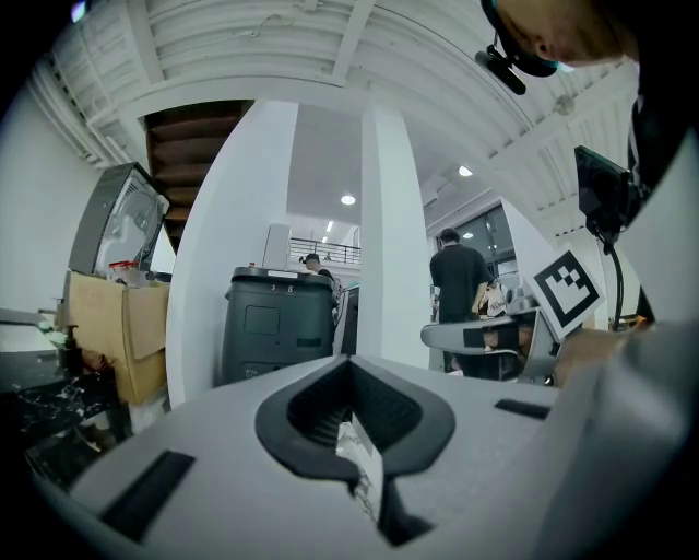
Input: Is the point at (378,242) out past 1.3m from the camera?
A. No
B. Yes
Output: A.
Input: what depth is the dark bin seen at (277,323) at
A. 0.70m
B. 2.12m
C. 0.40m
D. 1.22m
Output: A.
Input: Depth of the point at (332,163) from the viewer?
A. 4.26m
B. 6.71m
C. 10.56m
Output: A.
Input: What's the camera's distance to the point at (249,234)?
A. 1.27m
B. 0.36m
C. 0.68m
D. 0.19m
Output: A.
